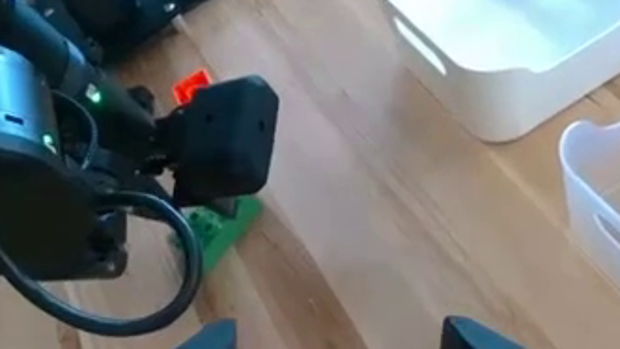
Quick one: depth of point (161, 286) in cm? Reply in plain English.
Somewhere near 43 centimeters.
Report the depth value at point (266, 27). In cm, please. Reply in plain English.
Depth: 55 centimeters.
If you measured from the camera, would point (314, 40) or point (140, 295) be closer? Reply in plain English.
Point (140, 295) is closer.
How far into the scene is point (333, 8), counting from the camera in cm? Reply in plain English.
It's 53 centimeters away.
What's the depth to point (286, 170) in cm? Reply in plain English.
Looks like 45 centimeters.
